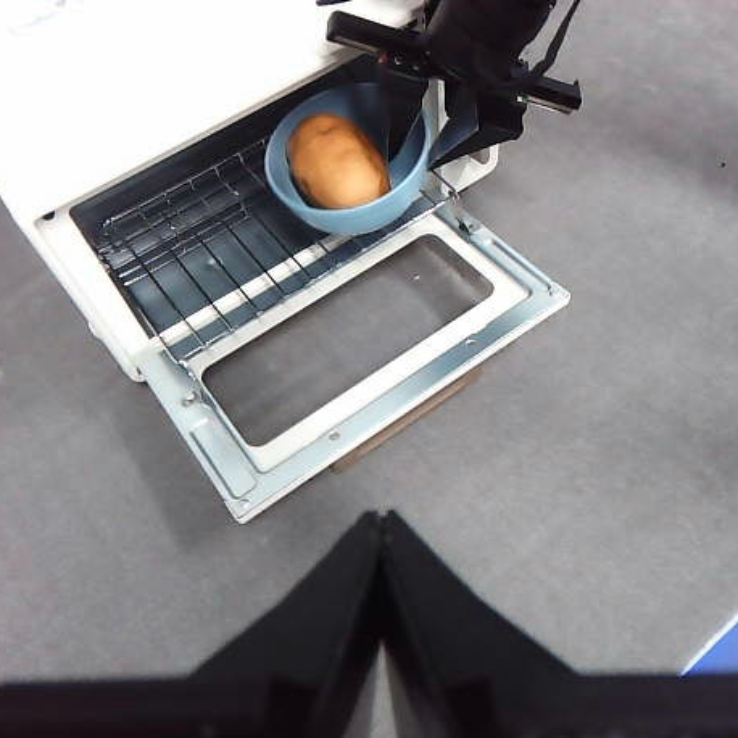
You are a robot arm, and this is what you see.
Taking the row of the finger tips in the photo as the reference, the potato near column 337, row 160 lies above it.
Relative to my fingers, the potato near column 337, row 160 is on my left.
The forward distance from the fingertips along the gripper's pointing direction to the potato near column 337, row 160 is 44.1 cm.
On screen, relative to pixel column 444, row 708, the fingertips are higher.
